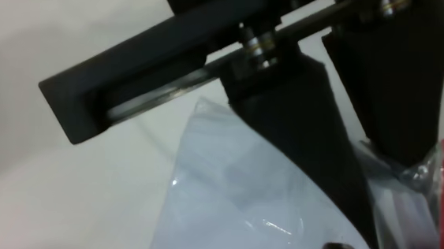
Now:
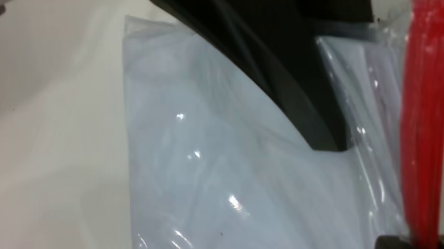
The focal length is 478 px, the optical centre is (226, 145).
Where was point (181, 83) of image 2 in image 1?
[186, 180]
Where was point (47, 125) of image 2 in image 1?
[30, 206]
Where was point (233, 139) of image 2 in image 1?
[238, 247]
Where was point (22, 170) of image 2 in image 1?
out of view
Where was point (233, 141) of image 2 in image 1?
out of view
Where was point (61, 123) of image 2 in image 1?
[46, 205]
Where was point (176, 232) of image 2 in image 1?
out of view
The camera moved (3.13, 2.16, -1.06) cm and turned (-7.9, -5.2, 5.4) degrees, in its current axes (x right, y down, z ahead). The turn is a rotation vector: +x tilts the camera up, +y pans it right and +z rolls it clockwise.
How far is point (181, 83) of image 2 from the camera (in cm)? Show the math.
In image 1: (186, 180)
Lens distortion: small
With the camera's turn undone = (186, 180) rotated by (7.9, 5.2, -5.4) degrees = (230, 116)
Shift in x = 230 - 181 = 49 px
Pixels from centre = 230 - 226 = 4 px
Depth = (focal length * move right - pixels from centre * move ahead) / shift = (478 * 3.13 - 4 * (-1.06)) / 49 = (1496.14 - (-4.24)) / 49 = 1500.38 / 49 = 30.6 cm
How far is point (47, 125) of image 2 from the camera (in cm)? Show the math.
In image 1: (30, 206)
Lens distortion: small
With the camera's turn undone = (30, 206) rotated by (7.9, 5.2, -5.4) degrees = (84, 154)
Shift in x = 84 - 47 = 37 px
Pixels from centre = 84 - 226 = -142 px
Depth = (focal length * move right - pixels from centre * move ahead) / shift = (478 * 3.13 - (-142) * (-1.06)) / 37 = (1496.14 - 150.52) / 37 = 1345.62 / 37 = 36.4 cm
